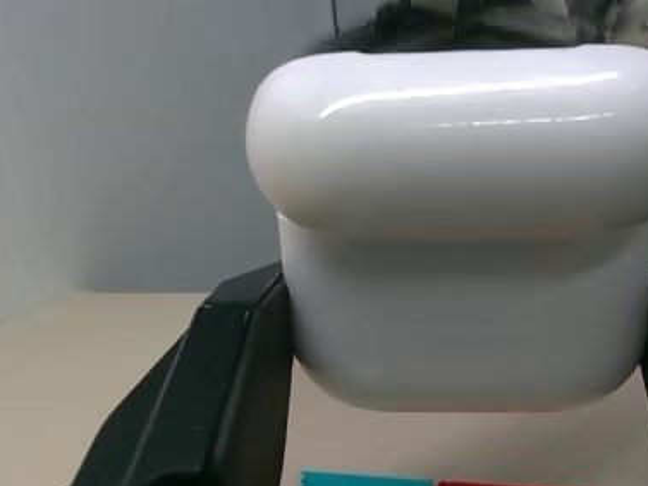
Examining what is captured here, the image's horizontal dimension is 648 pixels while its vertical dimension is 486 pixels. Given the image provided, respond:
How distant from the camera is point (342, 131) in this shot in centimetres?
7.2

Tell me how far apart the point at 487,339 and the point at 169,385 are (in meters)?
0.040

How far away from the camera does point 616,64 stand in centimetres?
7.1

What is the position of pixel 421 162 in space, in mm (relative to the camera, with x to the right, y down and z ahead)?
(10, -9, 71)

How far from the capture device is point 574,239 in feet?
0.259

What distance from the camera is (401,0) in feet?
0.712

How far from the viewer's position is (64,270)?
891 mm

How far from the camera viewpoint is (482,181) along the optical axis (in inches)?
2.79

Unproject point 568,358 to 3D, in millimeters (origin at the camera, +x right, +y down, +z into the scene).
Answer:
(32, 15, 85)

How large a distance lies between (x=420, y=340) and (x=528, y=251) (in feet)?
0.061

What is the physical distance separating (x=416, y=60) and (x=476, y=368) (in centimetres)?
4.0

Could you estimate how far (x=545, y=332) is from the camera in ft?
0.277

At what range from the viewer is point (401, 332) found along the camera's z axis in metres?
0.088

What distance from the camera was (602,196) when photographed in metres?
0.070

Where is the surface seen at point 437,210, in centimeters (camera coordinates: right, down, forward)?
(1.2, -0.4, 7.3)

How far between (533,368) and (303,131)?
0.141ft

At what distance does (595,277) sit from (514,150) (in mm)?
23

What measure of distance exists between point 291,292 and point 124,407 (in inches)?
1.15
